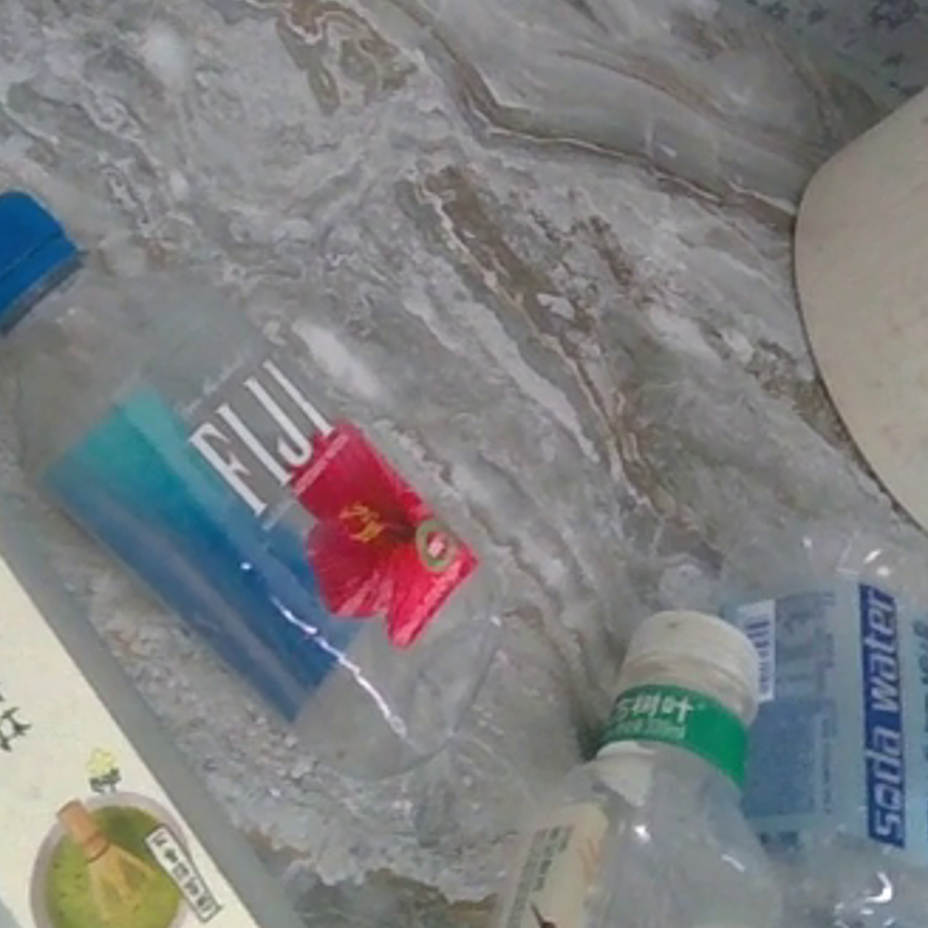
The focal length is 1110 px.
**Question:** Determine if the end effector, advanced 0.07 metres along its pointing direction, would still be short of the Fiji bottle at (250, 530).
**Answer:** Yep.

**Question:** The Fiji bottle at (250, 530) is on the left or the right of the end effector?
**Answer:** left

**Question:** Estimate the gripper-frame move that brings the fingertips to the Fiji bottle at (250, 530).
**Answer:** 0.040 metres left, 0.069 metres down and 0.136 metres forward.

